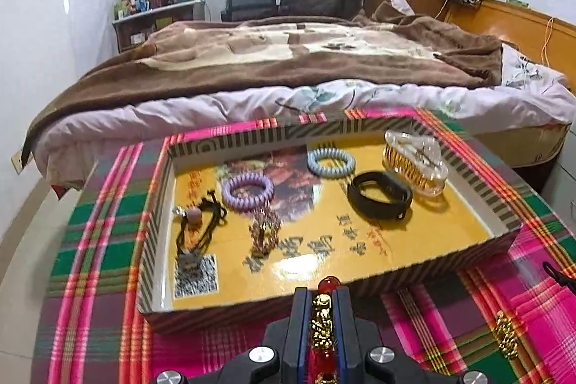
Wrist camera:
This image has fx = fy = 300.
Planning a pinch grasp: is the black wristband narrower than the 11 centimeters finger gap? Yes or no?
Yes.
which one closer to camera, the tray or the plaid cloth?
The plaid cloth.
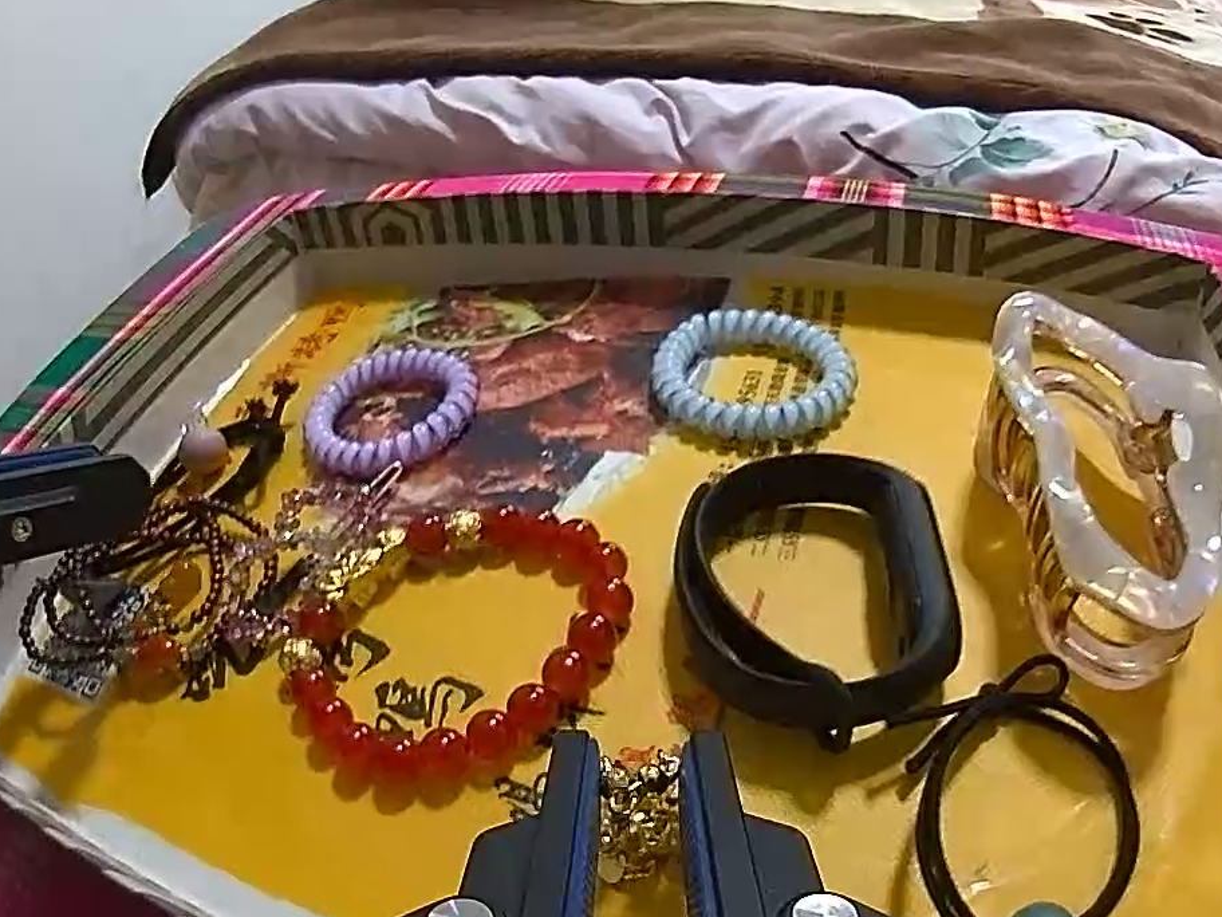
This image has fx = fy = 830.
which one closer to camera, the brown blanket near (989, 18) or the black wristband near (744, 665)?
The black wristband.
